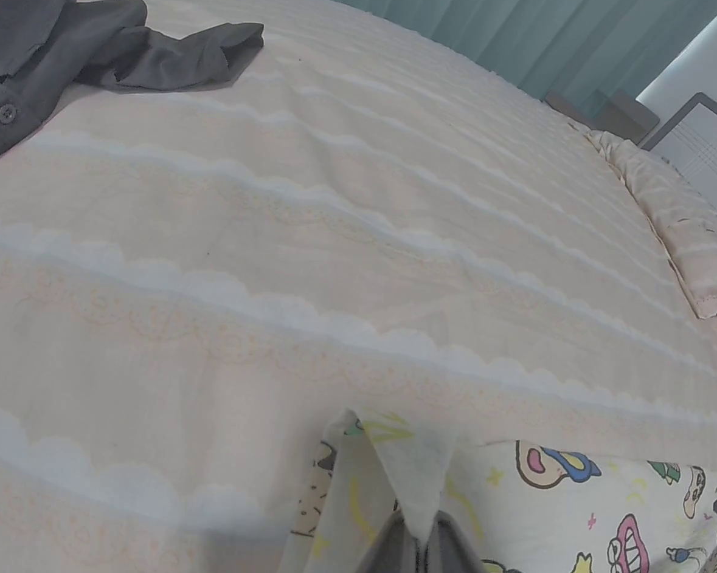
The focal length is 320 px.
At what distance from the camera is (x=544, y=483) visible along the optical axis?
9.0 cm

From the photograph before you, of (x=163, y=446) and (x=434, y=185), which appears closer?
(x=163, y=446)

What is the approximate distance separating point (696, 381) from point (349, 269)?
0.415 meters

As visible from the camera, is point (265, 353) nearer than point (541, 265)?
Yes

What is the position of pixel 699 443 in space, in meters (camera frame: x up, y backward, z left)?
(-0.137, -0.166, -0.325)

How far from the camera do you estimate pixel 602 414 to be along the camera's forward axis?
0.490 feet

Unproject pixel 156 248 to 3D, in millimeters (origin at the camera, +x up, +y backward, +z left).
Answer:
(19, -132, 89)

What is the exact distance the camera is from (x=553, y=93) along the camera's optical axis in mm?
1210

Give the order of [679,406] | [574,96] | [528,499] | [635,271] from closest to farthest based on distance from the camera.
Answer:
[528,499] → [679,406] → [635,271] → [574,96]

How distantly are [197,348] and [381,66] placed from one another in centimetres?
45.0

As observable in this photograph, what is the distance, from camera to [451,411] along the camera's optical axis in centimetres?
12.5

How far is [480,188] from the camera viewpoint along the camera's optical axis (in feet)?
0.861

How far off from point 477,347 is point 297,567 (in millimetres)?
126

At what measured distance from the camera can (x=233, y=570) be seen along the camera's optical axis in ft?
0.232

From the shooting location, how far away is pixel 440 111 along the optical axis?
36.2 cm

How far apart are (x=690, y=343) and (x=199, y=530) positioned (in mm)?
535

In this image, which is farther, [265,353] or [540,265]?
[540,265]

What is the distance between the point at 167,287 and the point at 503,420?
159 mm

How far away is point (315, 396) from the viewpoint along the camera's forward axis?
0.114m

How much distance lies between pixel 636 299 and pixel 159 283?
40.9 centimetres

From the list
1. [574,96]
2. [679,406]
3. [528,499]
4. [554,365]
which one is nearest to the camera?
[528,499]

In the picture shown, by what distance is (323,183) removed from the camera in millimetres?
192

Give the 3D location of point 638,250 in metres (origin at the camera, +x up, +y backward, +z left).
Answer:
(0.078, -0.375, -0.424)
